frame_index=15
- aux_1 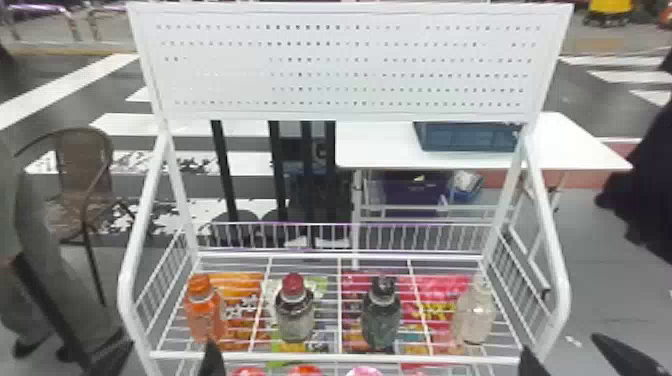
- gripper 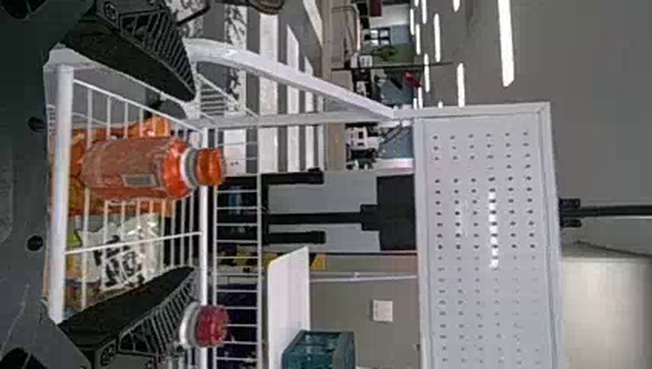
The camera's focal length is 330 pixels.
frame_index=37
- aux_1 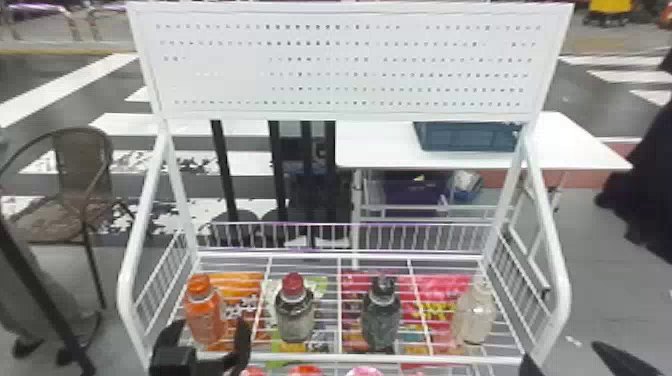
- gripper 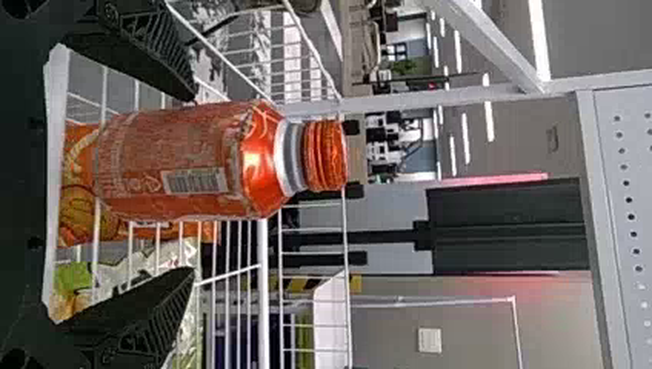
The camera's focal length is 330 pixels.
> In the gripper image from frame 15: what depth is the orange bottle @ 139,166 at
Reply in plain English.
The depth is 0.31 metres.
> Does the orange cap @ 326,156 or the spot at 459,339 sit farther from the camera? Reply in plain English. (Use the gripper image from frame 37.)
My answer is the spot at 459,339.
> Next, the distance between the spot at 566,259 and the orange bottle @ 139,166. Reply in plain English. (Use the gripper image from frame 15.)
It's about 2.28 metres.
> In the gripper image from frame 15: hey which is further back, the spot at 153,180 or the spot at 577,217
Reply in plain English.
The spot at 577,217 is farther.
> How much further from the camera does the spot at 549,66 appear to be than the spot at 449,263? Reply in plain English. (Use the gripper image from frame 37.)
Roughly 2.13 metres farther from the camera.
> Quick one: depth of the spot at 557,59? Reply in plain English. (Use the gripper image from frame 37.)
3.24 metres, roughly.
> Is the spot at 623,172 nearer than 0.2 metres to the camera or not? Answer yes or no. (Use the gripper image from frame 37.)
no
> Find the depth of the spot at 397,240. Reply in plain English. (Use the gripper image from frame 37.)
Its depth is about 1.22 metres.
